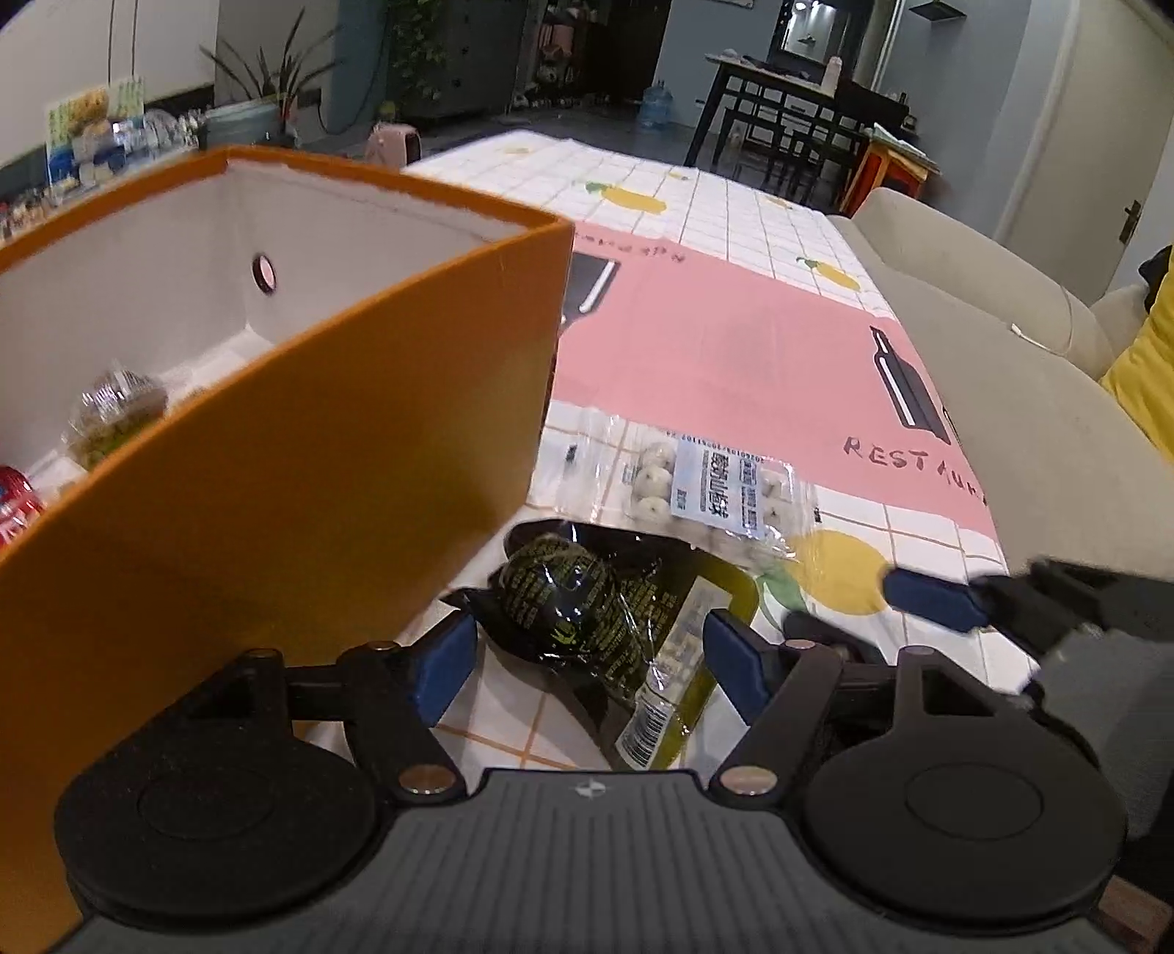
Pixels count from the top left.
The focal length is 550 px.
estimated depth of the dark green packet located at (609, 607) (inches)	6
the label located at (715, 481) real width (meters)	0.04
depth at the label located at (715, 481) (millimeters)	222
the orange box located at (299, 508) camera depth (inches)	4
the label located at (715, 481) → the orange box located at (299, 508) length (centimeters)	17
